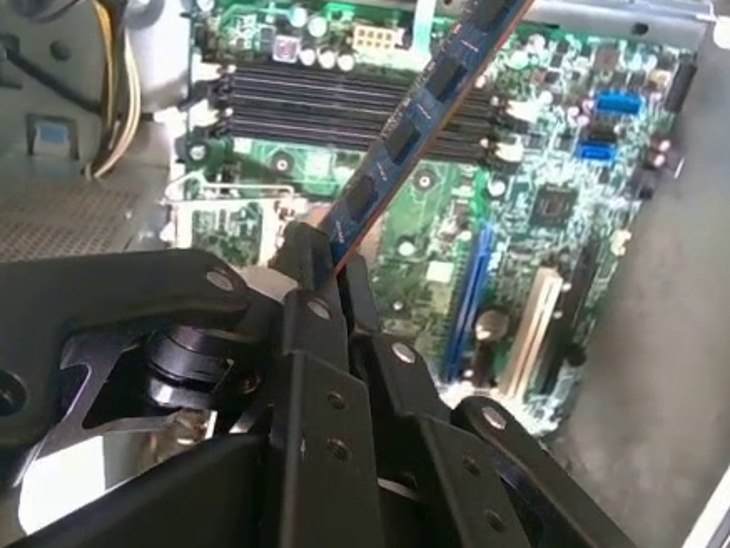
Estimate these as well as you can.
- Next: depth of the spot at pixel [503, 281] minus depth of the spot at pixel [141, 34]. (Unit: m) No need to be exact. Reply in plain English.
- 0.07 m behind.
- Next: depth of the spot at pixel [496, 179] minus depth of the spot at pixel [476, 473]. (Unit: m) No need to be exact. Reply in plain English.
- 0.26 m behind.
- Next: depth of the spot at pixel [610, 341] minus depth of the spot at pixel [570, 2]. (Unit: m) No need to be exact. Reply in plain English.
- 0.06 m behind.
